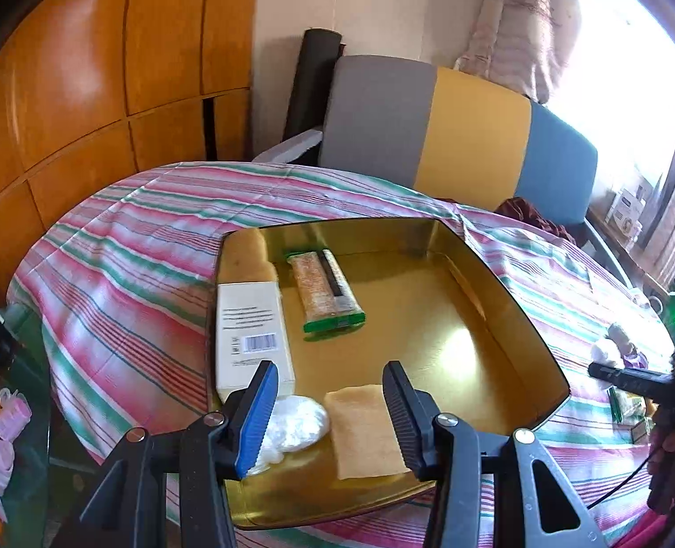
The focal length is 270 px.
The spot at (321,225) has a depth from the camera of 12 inches.
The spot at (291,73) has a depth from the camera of 41 inches.
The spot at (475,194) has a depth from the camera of 35 inches.
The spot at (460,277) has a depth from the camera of 12 inches.
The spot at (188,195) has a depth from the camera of 18 inches.
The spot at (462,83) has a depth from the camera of 29 inches.
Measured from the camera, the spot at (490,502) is 5 inches away.
